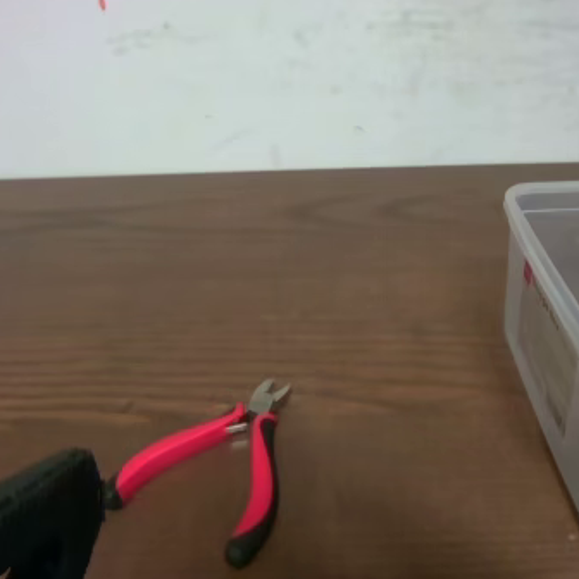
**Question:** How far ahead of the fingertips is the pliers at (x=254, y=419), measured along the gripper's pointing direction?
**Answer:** The pliers at (x=254, y=419) are 17.2 cm ahead.

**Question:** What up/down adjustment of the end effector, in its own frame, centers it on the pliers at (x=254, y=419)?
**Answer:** It's 12.9 cm down in the gripper's frame.

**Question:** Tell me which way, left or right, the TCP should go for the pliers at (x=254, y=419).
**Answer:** Hmm, left.

